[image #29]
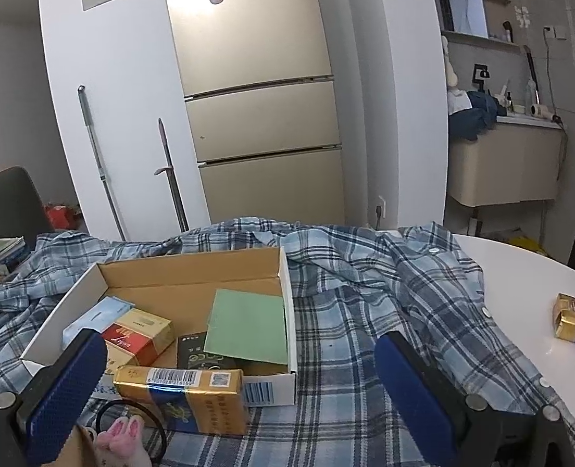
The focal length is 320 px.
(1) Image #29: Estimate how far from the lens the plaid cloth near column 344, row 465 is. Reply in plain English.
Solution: Roughly 16.6 centimetres.
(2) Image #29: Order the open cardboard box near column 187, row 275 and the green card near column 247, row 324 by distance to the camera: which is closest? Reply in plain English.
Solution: The green card is the nearer one.
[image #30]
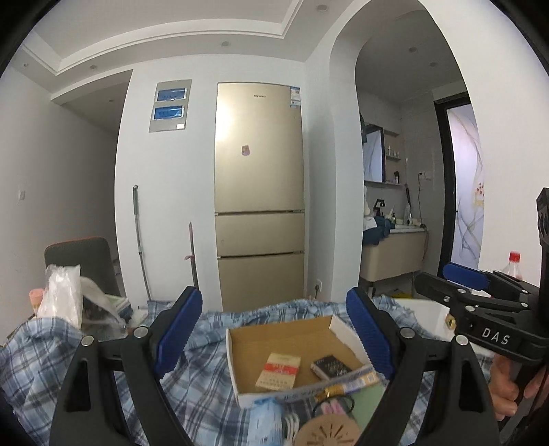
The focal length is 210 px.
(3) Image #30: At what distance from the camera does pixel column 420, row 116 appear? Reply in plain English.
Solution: Estimated at 164.1 centimetres.
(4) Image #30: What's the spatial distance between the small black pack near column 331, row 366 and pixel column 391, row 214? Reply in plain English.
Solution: About 206.5 centimetres.
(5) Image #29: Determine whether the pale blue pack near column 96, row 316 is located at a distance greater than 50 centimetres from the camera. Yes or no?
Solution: No.
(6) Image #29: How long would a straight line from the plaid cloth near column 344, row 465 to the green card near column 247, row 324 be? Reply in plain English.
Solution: 15.2 centimetres or so.
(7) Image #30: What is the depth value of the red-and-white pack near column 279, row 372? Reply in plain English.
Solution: Its depth is about 28.2 centimetres.
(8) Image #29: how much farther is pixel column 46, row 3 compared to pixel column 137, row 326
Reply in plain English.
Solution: Just about 81.8 centimetres.
